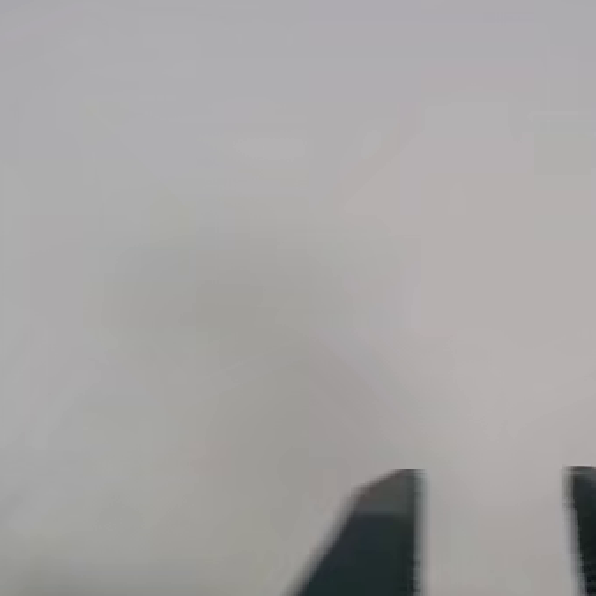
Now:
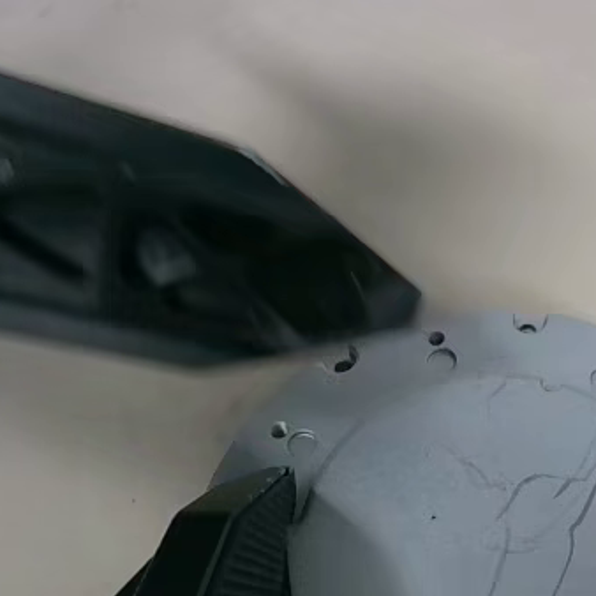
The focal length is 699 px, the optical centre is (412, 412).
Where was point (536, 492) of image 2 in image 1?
out of view
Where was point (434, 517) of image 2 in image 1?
out of view
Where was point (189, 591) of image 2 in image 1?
on the gripper
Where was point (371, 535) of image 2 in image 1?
out of view
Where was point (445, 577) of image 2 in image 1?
out of view
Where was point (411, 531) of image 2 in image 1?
out of view
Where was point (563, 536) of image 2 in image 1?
out of view
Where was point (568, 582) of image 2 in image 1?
out of view
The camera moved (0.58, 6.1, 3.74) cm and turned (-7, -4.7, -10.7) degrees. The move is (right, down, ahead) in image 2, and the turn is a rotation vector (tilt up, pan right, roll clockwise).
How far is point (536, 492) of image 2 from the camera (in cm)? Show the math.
In image 1: out of view, so can't triangulate
Depth by eye ≈ 9.4 cm
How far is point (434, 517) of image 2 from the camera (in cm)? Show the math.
In image 1: out of view, so can't triangulate
Depth by eye ≈ 9.4 cm
